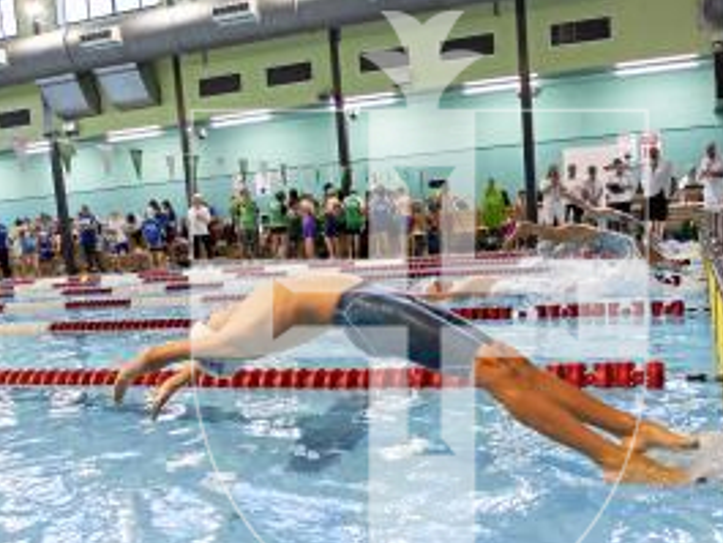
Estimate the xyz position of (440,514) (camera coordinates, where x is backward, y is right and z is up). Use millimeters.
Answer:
(-2814, 302, -920)

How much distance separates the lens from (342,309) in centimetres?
267

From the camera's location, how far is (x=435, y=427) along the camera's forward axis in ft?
13.0

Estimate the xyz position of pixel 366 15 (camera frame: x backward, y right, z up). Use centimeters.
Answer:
(-1405, 14, 454)

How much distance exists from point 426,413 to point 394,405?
266 mm

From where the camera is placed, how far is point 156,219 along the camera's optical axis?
1690 cm

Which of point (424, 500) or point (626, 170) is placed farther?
point (626, 170)

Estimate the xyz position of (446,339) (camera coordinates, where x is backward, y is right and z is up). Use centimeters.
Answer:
(-248, 28, -23)

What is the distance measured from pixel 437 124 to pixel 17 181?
10.7m

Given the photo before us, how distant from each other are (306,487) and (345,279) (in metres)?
1.02

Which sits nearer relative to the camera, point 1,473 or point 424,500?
point 424,500

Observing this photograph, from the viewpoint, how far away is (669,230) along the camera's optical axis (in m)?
14.6

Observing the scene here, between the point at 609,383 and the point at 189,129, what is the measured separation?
48.3 ft

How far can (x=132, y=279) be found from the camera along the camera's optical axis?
14.3m

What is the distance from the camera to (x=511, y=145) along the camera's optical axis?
14866 millimetres

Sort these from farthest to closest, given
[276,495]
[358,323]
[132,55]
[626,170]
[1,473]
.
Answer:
[132,55] → [626,170] → [1,473] → [276,495] → [358,323]

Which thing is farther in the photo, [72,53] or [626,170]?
[72,53]

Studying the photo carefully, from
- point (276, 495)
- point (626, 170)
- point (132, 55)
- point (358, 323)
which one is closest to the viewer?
point (358, 323)

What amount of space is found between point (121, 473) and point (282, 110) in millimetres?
13934

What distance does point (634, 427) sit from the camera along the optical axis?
264cm

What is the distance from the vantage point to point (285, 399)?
479cm

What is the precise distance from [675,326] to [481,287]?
95.1 inches

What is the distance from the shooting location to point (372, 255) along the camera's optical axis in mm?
14101
